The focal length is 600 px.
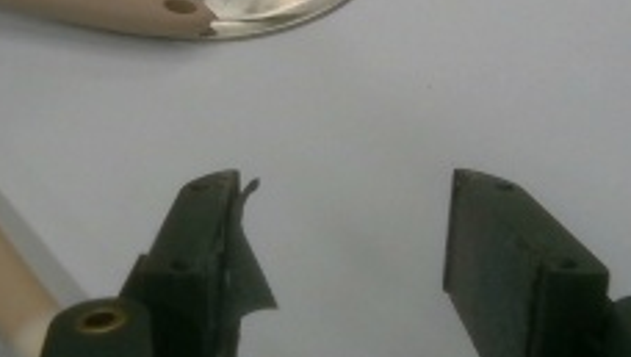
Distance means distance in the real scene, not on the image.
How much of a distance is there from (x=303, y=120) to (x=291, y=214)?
0.130 ft

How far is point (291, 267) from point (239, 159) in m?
0.045

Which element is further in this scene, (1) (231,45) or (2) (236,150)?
(1) (231,45)

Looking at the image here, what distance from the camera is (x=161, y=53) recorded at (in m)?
0.235

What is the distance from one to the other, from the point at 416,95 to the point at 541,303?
0.160 m

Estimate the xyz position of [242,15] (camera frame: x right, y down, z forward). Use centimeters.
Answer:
(-3.0, -6.6, 24.3)

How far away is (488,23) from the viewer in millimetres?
250

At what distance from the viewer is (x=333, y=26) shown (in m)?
0.246

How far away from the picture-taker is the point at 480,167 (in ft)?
0.683

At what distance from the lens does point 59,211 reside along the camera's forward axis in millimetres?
194

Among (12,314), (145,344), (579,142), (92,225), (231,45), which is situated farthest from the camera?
(231,45)

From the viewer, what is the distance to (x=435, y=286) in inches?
7.19

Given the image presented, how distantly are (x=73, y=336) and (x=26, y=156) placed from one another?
0.529ft

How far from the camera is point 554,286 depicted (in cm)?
7.3

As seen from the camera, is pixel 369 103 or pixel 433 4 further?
pixel 433 4

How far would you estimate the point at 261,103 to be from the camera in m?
0.222

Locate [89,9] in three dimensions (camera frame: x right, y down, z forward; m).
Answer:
(-0.089, -0.067, 0.232)

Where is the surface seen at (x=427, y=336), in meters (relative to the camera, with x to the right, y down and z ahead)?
(0.032, 0.045, 0.174)

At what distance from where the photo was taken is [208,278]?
2.88 inches

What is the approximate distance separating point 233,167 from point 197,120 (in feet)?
0.083

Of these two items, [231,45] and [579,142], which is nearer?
[579,142]

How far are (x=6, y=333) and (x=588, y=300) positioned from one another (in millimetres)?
149

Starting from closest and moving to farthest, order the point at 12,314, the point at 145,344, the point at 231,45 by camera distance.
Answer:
the point at 145,344 < the point at 12,314 < the point at 231,45
